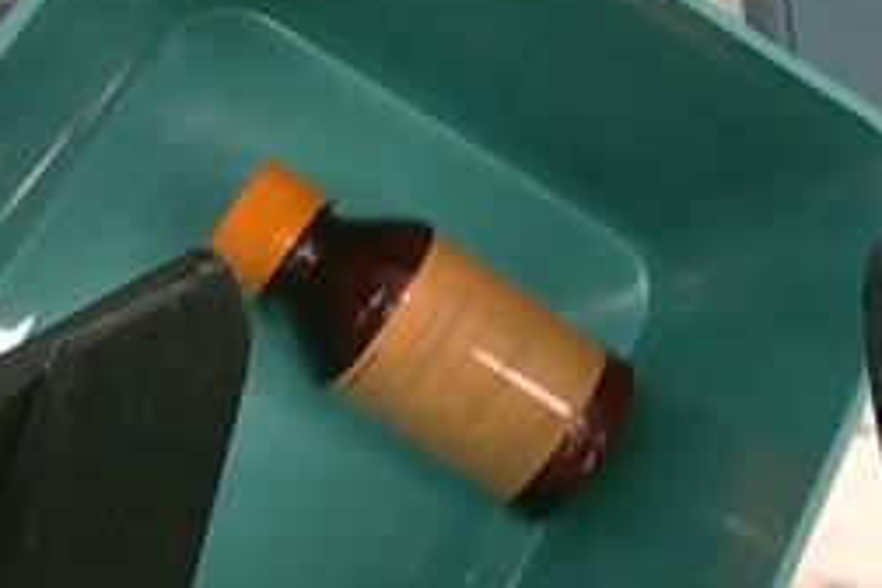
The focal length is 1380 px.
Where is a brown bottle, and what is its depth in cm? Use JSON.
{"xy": [425, 344], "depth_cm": 29.7}
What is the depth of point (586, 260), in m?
0.360
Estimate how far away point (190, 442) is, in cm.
13.2
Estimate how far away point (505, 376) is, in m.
0.301
